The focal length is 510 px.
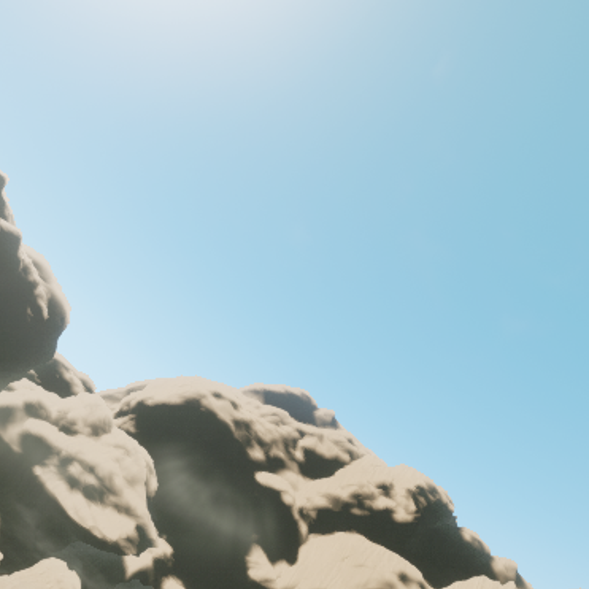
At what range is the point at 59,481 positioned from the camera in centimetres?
7702

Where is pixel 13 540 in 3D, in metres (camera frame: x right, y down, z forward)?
(-40.90, 36.15, 71.76)

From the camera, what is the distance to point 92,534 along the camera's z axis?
232 feet

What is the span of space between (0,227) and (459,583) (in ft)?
238

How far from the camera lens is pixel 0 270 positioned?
193 ft

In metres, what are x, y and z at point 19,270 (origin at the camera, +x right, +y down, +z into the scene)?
(-33.67, -2.57, 62.64)

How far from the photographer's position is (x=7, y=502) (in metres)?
75.6

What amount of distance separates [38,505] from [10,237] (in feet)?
139

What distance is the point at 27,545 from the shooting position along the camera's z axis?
74136 millimetres

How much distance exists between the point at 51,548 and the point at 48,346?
112ft

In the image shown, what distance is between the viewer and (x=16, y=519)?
73.4m

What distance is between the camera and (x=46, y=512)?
247 feet

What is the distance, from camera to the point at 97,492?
77816 millimetres

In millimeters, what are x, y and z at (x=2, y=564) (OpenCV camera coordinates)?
(-40828, 38032, 68691)

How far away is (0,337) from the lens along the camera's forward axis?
56712mm
